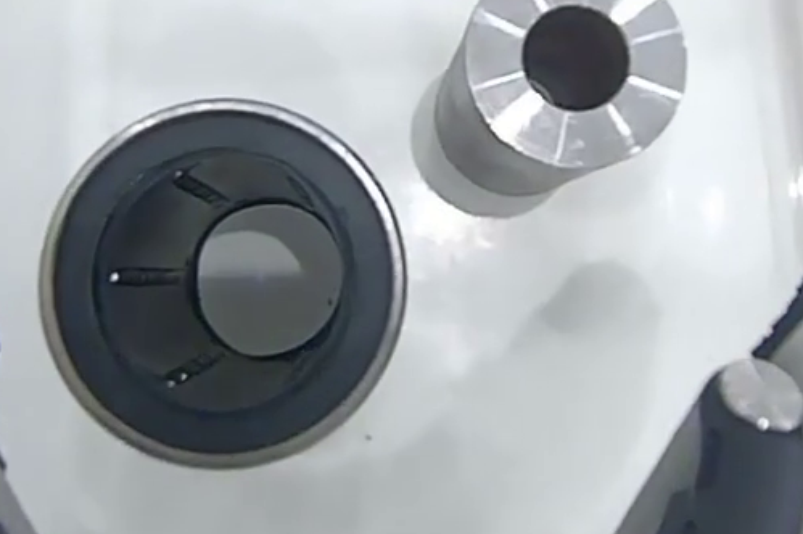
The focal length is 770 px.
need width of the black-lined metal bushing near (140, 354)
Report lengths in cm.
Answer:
Around 5.0 cm.
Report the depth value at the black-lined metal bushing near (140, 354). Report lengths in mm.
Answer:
Around 110 mm.
